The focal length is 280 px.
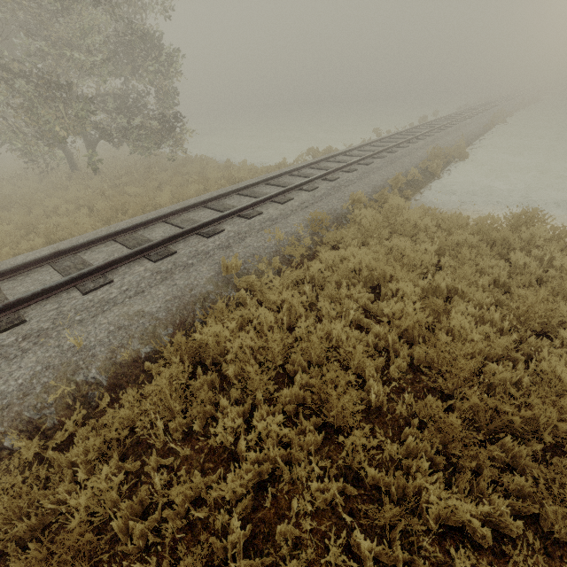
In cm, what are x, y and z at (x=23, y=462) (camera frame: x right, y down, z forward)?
(-287, 197, 312)

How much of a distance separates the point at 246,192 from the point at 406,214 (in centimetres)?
511

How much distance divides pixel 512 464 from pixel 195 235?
6.87 m

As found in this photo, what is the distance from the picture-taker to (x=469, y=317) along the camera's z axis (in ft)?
15.0

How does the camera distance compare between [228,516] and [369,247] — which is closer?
[228,516]

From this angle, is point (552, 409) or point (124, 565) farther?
point (552, 409)

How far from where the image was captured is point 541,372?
11.8 ft

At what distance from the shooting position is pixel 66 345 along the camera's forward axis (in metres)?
4.28

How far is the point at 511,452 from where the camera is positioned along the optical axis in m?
2.95

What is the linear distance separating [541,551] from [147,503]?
374 cm

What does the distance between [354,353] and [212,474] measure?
2296 mm

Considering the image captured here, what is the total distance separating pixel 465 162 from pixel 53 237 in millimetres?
18323

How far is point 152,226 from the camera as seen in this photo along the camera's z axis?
25.4 ft

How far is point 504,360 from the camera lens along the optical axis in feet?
13.1

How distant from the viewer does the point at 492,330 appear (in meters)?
4.29

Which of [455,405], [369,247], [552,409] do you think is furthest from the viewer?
[369,247]

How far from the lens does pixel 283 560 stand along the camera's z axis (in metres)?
2.56

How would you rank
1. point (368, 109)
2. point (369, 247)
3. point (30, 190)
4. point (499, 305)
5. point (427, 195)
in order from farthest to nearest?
point (368, 109) → point (30, 190) → point (427, 195) → point (369, 247) → point (499, 305)

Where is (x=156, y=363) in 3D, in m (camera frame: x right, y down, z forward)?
(-1.87, 1.18, 4.17)

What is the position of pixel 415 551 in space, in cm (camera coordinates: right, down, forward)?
(119, 242, 256)

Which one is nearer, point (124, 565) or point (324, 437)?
point (124, 565)
